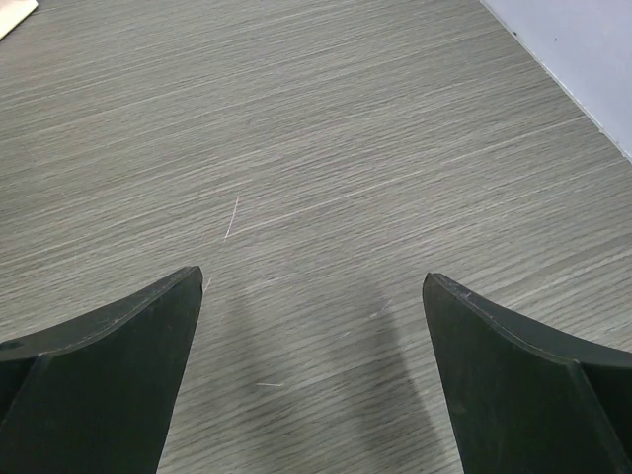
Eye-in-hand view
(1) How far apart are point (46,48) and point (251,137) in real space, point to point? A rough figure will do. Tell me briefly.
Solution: Approximately 200 mm.
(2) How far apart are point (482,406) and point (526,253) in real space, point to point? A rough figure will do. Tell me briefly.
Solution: Approximately 134 mm.
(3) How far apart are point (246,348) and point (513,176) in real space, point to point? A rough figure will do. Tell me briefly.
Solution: Approximately 183 mm.
